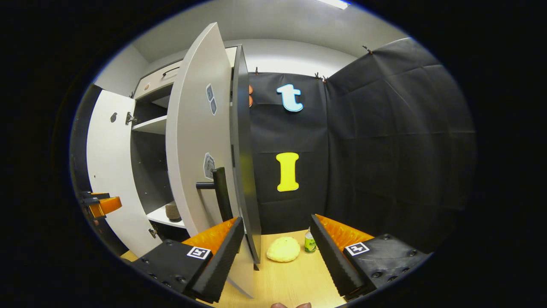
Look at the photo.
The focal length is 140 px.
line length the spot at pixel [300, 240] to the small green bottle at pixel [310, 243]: 22.6cm
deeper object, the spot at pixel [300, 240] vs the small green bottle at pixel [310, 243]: the spot at pixel [300, 240]
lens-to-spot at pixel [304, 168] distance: 109.5cm
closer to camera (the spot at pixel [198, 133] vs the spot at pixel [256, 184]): the spot at pixel [198, 133]
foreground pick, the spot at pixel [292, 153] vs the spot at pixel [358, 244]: the spot at pixel [358, 244]
